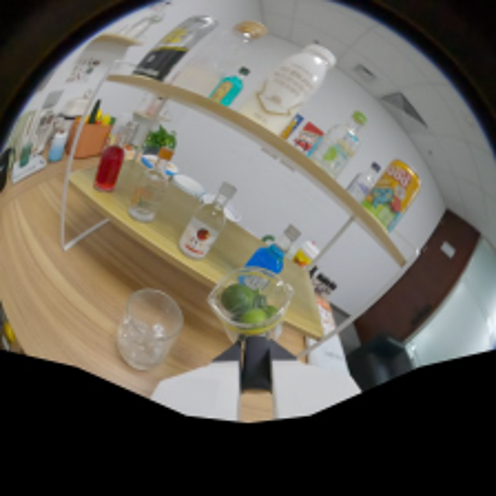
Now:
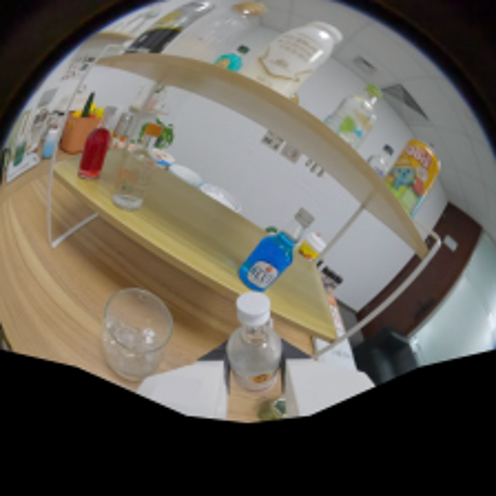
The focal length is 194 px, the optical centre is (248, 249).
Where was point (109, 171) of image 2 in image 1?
[123, 186]
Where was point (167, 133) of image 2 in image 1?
[169, 140]
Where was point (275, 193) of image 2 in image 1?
[274, 201]
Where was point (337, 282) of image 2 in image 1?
[331, 288]
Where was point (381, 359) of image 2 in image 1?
[377, 364]
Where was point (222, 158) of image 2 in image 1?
[223, 165]
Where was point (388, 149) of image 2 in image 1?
[375, 166]
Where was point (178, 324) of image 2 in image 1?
[182, 323]
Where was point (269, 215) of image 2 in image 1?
[267, 222]
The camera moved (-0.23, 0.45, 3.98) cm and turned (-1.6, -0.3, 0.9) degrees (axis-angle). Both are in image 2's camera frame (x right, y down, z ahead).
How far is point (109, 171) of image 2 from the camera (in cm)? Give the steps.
Same point in image 1: (123, 186)
Lens distortion: too large to triangulate
Depth ≈ 21.5 cm
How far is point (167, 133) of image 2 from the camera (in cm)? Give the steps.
Same point in image 1: (169, 140)
Lens distortion: too large to triangulate
Depth ≈ 111.2 cm
